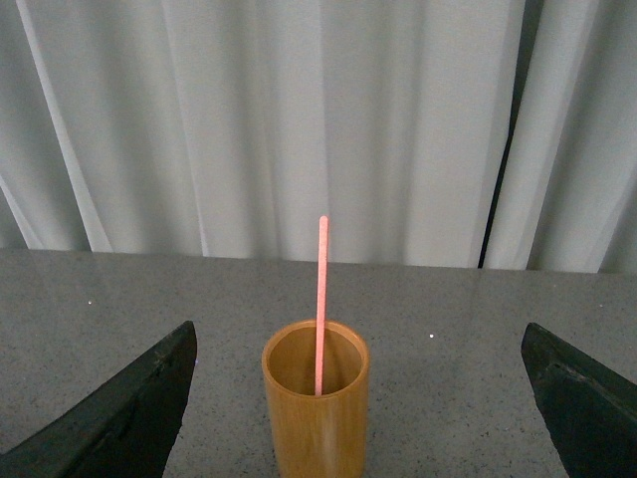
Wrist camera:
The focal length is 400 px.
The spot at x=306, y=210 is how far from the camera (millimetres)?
618
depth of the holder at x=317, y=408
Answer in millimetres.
268
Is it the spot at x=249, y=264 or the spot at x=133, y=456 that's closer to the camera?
spot at x=133, y=456
